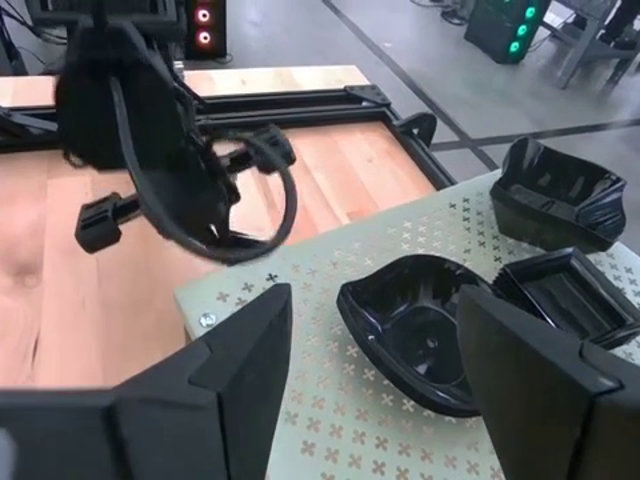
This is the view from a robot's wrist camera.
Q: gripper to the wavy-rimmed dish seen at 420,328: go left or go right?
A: Right
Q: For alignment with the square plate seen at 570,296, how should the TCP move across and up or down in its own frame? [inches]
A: Right 5.5 in; down 2.9 in
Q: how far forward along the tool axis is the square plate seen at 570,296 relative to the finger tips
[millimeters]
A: Approx. 144 mm
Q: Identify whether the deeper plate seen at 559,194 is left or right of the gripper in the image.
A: Right
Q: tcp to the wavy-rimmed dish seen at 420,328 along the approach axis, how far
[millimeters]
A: Approx. 112 mm
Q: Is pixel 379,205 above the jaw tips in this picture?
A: Yes
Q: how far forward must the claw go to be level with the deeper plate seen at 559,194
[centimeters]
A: Approx. 24.4 cm
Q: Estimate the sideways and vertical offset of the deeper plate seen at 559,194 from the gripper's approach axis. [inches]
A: Right 6.8 in; down 1.3 in
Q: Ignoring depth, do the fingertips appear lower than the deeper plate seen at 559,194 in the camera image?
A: Yes
